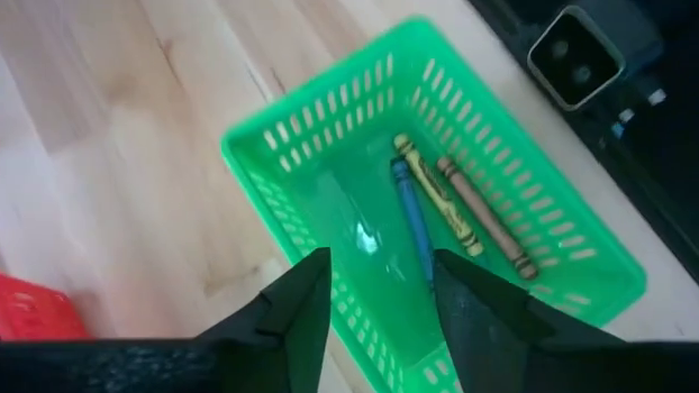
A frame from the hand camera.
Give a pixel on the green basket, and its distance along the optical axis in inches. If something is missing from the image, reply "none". column 314, row 153, 7.8 in
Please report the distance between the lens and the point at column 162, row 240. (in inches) 7.9
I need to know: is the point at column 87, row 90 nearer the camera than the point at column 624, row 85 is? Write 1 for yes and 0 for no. 0
